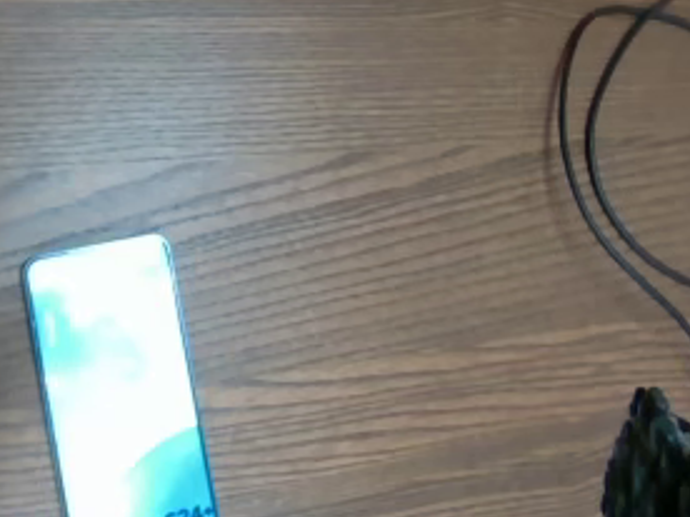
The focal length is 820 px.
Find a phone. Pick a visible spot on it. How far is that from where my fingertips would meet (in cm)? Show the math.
Where the fingertips would meet: pixel (229, 446), depth ≈ 9.5 cm
Phone: pixel (98, 290), depth ≈ 41.5 cm
Ahead = object depth − fingertip depth = 41.5 − 9.5 = 32.0 cm
Right of the fingertips ≈ -7.0 cm
Down from the fingertips ≈ 3.4 cm
Straight-line distance = √(ahead² + right² + down²) = √(32.0² + (-7.0)² + 3.4²) = 32.9 cm
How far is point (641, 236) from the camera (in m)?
0.533
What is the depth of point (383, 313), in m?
0.470
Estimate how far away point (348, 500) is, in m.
0.448
